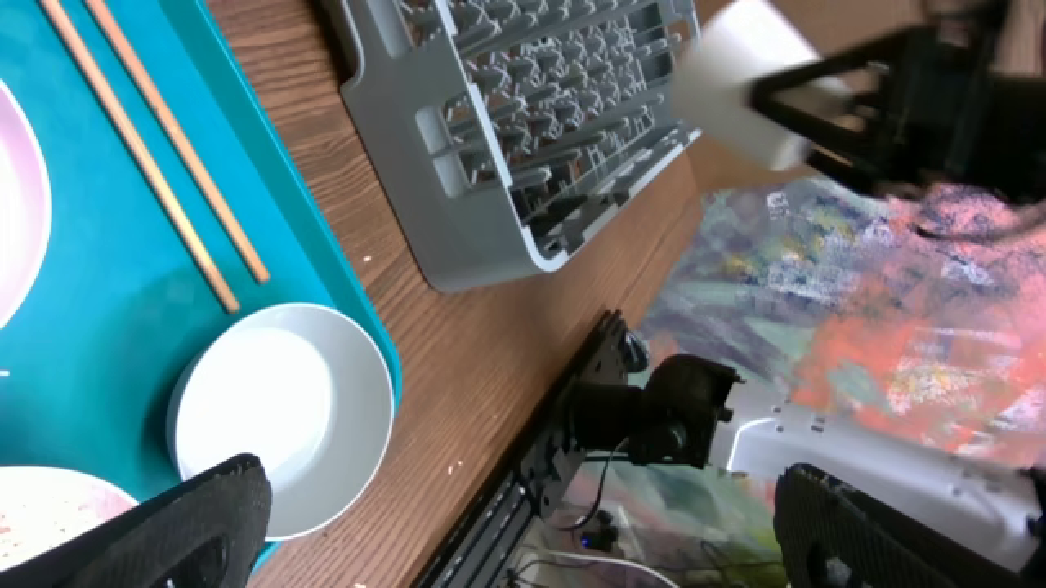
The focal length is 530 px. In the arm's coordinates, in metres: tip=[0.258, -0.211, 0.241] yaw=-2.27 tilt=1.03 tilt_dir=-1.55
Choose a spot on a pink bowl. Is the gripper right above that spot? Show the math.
Pink bowl: at (26, 169)
Going straight down, the gripper lands at: (110, 410)
Offset right in the image ≈ -0.044 m
Offset up in the image ≈ 0.102 m
Image right, in the arm's axes = (cos(yaw), sin(yaw)) = (cos(-2.27), sin(-2.27)) = (-0.644, -0.765)
Image up, in the arm's axes = (-sin(yaw), cos(yaw)) = (0.765, -0.644)
Move = offset right × image right + offset up × image up = -0.044 × (-0.644, -0.765) + 0.102 × (0.765, -0.644) = (0.106, -0.032) m
New position = tip + move = (0.258, -0.211) + (0.106, -0.032) = (0.364, -0.243) m
Length of the move = √(0.106² + (-0.032)²) = 0.111 m
Lined up (within 0.02 m)? 0.111 ≥ 0.02, so no
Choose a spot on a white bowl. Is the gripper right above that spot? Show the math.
White bowl: at (285, 399)
Going straight down, the gripper lands at: (110, 410)
Offset right in the image ≈ 0.084 m
Offset up in the image ≈ 0.003 m
Image right, in the arm's axes = (cos(yaw), sin(yaw)) = (cos(-2.27), sin(-2.27)) = (-0.644, -0.765)
Image up, in the arm's axes = (-sin(yaw), cos(yaw)) = (0.765, -0.644)
Move = offset right × image right + offset up × image up = 0.084 × (-0.644, -0.765) + 0.003 × (0.765, -0.644) = (-0.052, -0.066) m
New position = tip + move = (0.258, -0.211) + (-0.052, -0.066) = (0.206, -0.277) m
Length of the move = √((-0.052)² + (-0.066)²) = 0.084 m
Lined up (within 0.02 m)? 0.084 ≥ 0.02, so no
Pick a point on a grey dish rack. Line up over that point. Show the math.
Grey dish rack: at (520, 133)
Going straight down, the gripper lands at: (110, 410)
Offset right in the image ≈ 0.274 m
Offset up in the image ≈ 0.235 m
Image right, in the arm's axes = (cos(yaw), sin(yaw)) = (cos(-2.27), sin(-2.27)) = (-0.644, -0.765)
Image up, in the arm's axes = (-sin(yaw), cos(yaw)) = (0.765, -0.644)
Move = offset right × image right + offset up × image up = 0.274 × (-0.644, -0.765) + 0.235 × (0.765, -0.644) = (0.003, -0.361) m
New position = tip + move = (0.258, -0.211) + (0.003, -0.361) = (0.261, -0.572) m
Length of the move = √(0.003² + (-0.361)²) = 0.361 m
Lined up before moving (within 0.02 m)? 0.361 ≥ 0.02, so no
